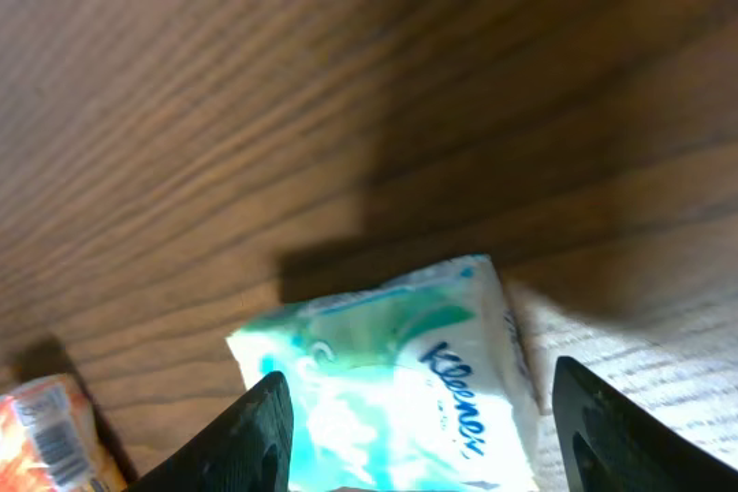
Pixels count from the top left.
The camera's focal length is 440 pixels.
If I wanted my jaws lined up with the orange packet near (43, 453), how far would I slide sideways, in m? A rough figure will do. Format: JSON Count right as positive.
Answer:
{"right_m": -0.15}
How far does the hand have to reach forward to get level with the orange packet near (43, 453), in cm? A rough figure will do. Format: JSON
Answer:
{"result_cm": 6}
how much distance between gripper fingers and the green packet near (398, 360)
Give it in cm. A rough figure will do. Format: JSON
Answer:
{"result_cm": 1}
